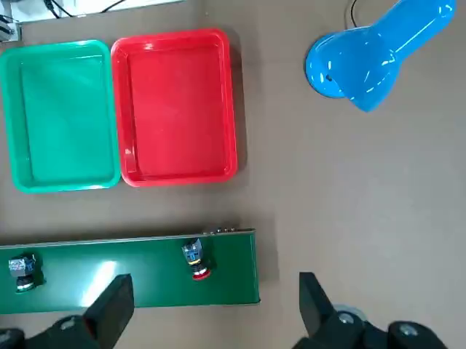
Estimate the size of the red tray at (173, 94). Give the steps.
Real size: about 32.6 cm
Edges: (169, 34), (179, 183)
Apparent size = sqrt((179 - 169)^2 + (183 - 34)^2) = 149 px
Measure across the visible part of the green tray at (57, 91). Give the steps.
Real size: about 32.8 cm
Edges: (52, 44), (65, 189)
Apparent size = sqrt((65 - 52)^2 + (189 - 44)^2) = 146 px
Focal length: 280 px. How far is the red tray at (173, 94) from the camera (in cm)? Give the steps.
Distance from the camera = focal length * real size / apparent size = 280 * 32.6 / 149 = 61.3 cm
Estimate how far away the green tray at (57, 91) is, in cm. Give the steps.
Distance from the camera = focal length * real size / apparent size = 280 * 32.8 / 146 = 62.9 cm
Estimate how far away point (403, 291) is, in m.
0.64
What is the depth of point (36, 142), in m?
0.67
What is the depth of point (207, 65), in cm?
63.3
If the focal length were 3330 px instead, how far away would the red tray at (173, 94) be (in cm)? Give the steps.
Distance from the camera = focal length * real size / apparent size = 3330 * 32.6 / 149 = 728.6 cm
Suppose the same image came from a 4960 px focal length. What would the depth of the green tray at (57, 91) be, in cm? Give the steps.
Distance from the camera = focal length * real size / apparent size = 4960 * 32.8 / 146 = 1114.3 cm
